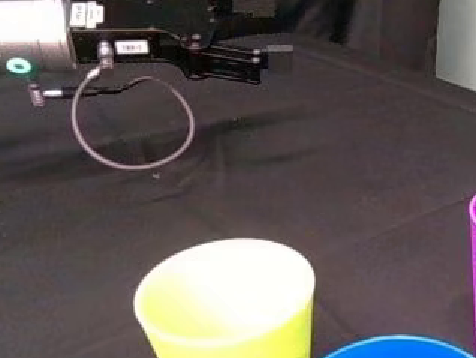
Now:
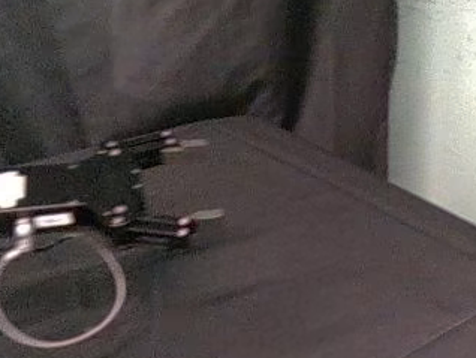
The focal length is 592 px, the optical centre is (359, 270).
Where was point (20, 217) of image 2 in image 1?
[102, 40]
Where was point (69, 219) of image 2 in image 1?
[146, 48]
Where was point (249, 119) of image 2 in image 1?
[298, 35]
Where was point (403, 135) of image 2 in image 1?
[448, 63]
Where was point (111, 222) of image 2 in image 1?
[188, 46]
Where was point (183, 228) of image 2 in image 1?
[256, 57]
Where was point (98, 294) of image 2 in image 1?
[161, 153]
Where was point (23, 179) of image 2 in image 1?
[102, 9]
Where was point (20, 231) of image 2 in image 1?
[102, 52]
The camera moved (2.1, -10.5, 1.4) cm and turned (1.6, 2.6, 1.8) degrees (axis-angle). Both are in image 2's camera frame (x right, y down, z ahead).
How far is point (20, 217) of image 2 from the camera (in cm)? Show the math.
In image 1: (102, 40)
Lens distortion: small
Without the rotation = (102, 40) rotated by (-1.6, -2.6, -1.8) degrees = (65, 63)
Parallax in y = 63 - 217 = -154 px
Pixels from centre = 63 - 270 = -207 px
Depth = (focal length * move down - pixels from centre * move ahead) / parallax = (592 * (-10.5) - (-207) * 1.4) / (-154) = (-6216 - (-289.8)) / (-154) = -5926.2 / (-154) = 38.5 cm
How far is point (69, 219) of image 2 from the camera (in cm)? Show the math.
In image 1: (146, 48)
Lens distortion: small
Without the rotation = (146, 48) rotated by (-1.6, -2.6, -1.8) degrees = (111, 70)
Parallax in y = 70 - 219 = -149 px
Pixels from centre = 70 - 270 = -200 px
Depth = (focal length * move down - pixels from centre * move ahead) / parallax = (592 * (-10.5) - (-200) * 1.4) / (-149) = (-6216 - (-280)) / (-149) = -5936 / (-149) = 39.8 cm
